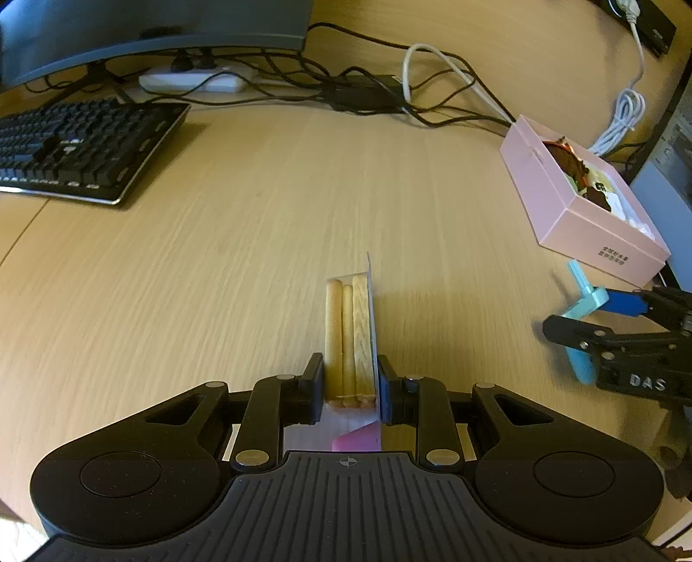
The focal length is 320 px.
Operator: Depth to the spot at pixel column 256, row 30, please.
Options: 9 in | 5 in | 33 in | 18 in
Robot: 9 in
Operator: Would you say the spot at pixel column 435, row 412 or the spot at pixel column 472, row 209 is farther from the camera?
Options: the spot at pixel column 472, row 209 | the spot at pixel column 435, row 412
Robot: the spot at pixel column 472, row 209
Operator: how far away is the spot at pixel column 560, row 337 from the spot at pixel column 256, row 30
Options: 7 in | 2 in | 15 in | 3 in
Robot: 15 in
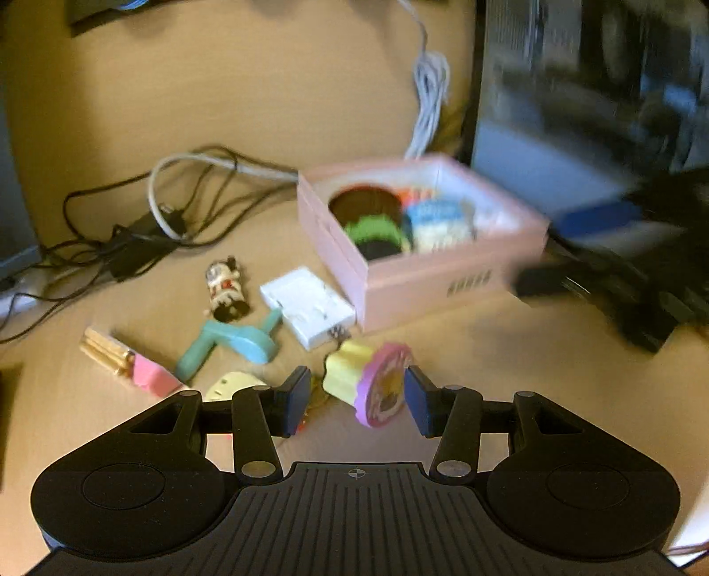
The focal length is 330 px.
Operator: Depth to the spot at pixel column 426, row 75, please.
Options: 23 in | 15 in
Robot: 15 in
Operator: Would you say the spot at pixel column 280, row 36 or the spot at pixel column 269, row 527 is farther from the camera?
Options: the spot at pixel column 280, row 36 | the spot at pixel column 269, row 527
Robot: the spot at pixel column 280, row 36
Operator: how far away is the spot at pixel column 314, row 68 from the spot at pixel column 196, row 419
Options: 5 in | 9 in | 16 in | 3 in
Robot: 16 in
